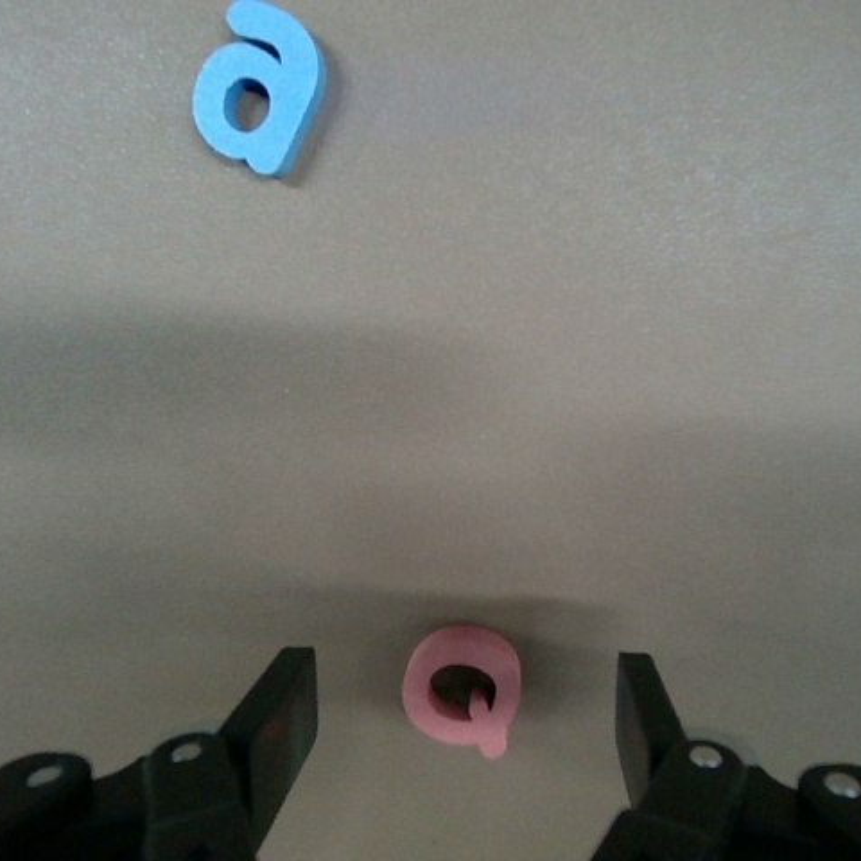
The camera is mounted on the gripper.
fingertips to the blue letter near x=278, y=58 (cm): 15.2
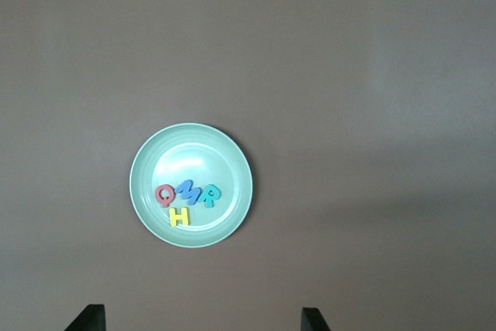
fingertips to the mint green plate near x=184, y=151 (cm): 40.6
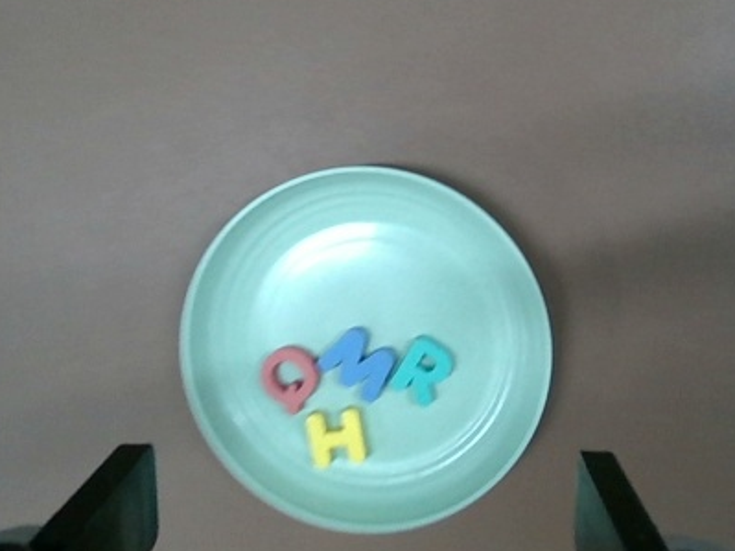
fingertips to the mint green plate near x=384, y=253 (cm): 23.6
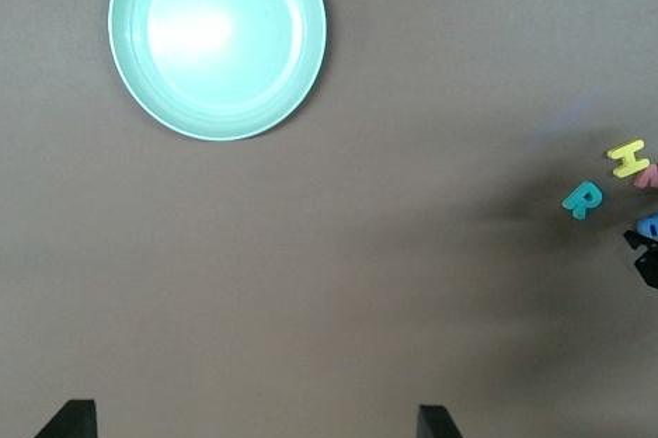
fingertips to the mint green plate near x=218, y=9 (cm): 43.9
